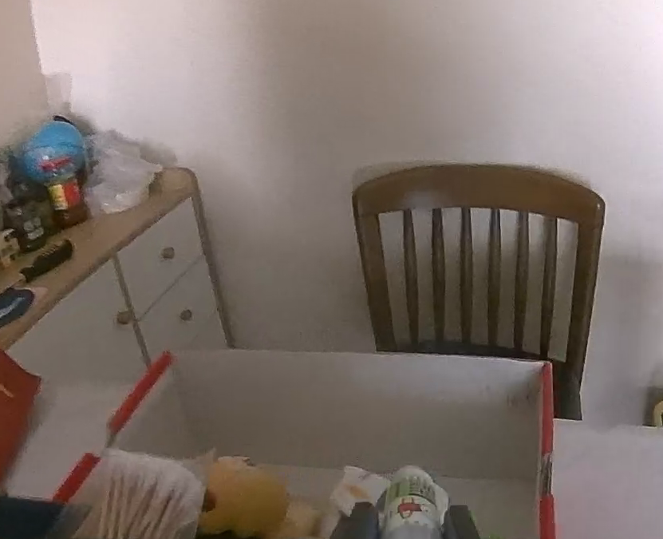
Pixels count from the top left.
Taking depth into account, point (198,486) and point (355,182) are 94.4 cm apart.
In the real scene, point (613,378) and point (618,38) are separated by 70.1 cm, point to point.
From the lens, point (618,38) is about 86.9 cm away.
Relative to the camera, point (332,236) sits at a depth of 117.9 cm.
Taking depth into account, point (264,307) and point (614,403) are 79.8 cm apart.
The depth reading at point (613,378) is 114.4 cm.
